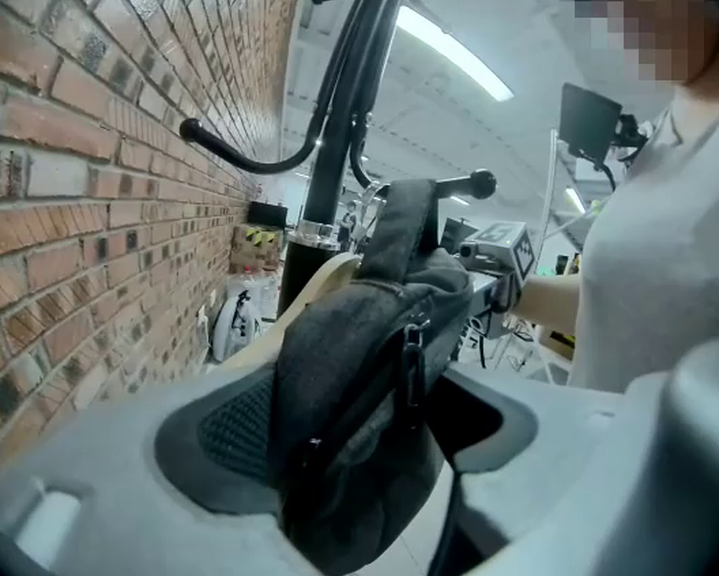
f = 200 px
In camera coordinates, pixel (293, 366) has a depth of 0.1 meters.
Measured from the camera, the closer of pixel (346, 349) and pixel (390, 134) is pixel (346, 349).
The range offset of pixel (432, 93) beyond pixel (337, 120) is 1.6 meters.
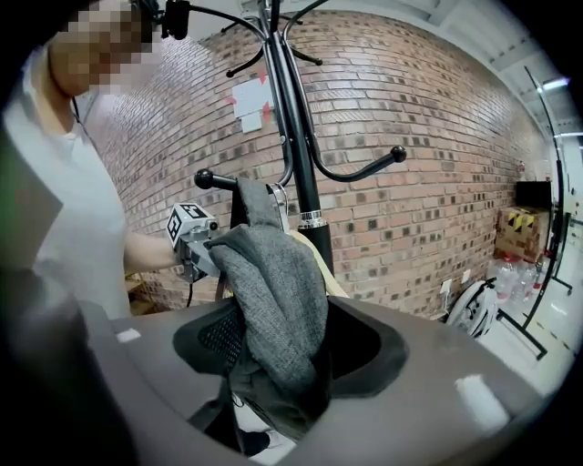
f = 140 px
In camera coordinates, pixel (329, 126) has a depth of 0.5 meters.
